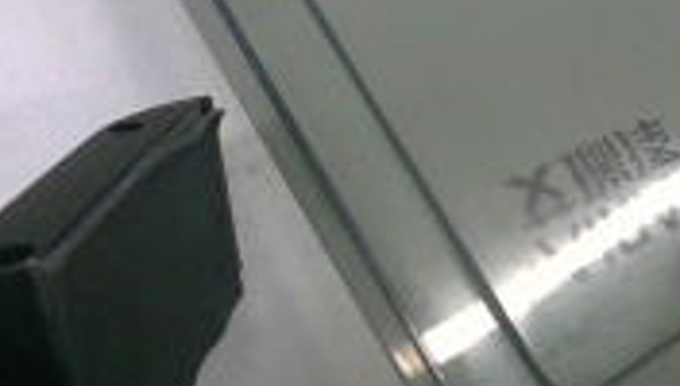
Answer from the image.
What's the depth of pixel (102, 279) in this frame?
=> That's 6.9 centimeters.
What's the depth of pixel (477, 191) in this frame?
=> That's 11.6 centimeters.
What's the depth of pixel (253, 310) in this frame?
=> That's 10.6 centimeters.
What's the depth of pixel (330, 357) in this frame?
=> That's 10.7 centimeters.
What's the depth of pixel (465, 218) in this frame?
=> That's 11.4 centimeters.
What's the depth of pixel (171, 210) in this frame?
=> That's 8.3 centimeters.
